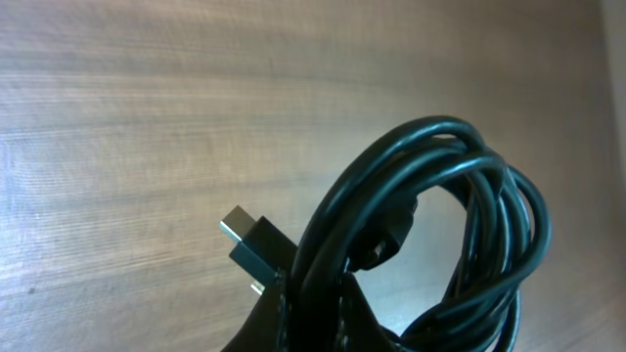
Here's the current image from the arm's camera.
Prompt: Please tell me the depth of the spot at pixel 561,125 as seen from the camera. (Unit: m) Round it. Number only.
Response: 0.54

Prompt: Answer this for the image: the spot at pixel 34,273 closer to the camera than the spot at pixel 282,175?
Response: yes

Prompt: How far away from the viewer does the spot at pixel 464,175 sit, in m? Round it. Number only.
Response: 0.13

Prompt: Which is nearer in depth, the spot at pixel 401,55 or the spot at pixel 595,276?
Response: spot at pixel 401,55

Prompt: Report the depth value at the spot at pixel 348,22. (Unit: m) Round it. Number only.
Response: 0.35

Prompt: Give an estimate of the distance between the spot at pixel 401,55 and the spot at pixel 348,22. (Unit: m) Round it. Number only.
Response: 0.08

